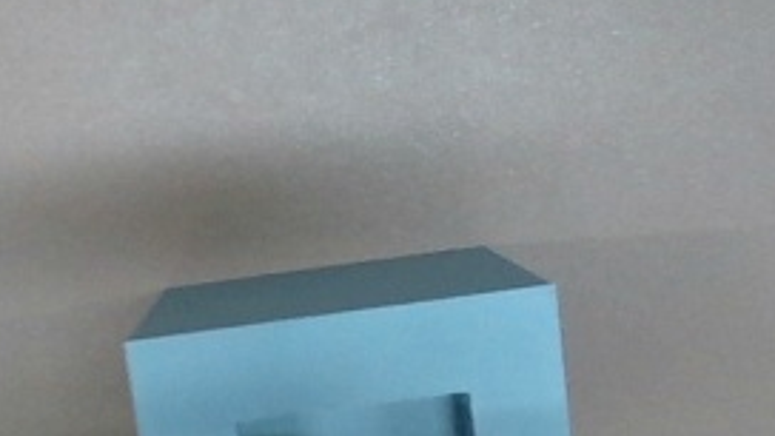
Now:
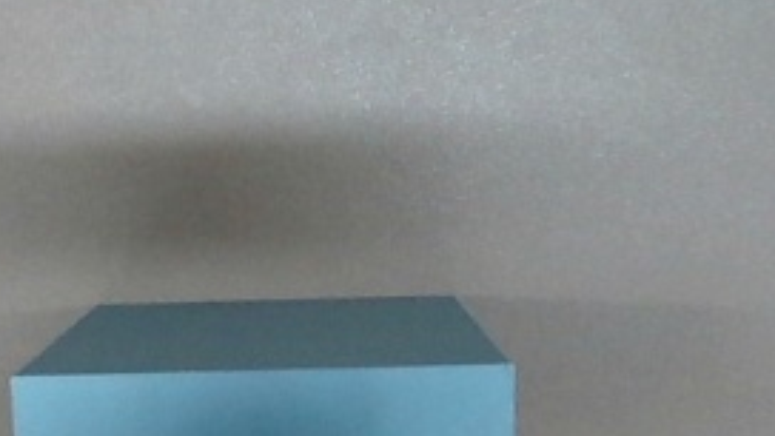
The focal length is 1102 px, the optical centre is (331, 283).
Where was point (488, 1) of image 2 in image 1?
out of view
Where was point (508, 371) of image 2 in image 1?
[551, 294]
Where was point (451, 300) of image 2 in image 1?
[484, 249]
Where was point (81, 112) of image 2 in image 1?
[134, 117]
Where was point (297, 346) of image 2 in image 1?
[362, 297]
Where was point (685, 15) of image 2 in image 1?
out of view
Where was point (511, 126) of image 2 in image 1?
[518, 89]
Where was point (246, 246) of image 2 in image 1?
[294, 221]
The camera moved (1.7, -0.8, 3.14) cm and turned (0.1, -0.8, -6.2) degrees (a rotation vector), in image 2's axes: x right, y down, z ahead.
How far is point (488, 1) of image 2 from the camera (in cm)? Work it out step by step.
Match in image 1: out of view, so can't triangulate
Estimated depth ≈ 26.8 cm
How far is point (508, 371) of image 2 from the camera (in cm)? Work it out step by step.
Match in image 1: (551, 294)
Lens distortion: small
Corrected for the turn = (551, 294) rotated by (-0.1, 0.8, 6.2) degrees = (564, 321)
Parallax in x = 564 − 508 = 56 px
Pixels from centre = 564 − 331 = 233 px
Depth = (focal length × move right − pixels from centre × move ahead) / parallax = (1102 × 1.7 − 233 × 3.14) / 56 = (1873.4 − 731.62) / 56 = 1141.78 / 56 = 20.4 cm
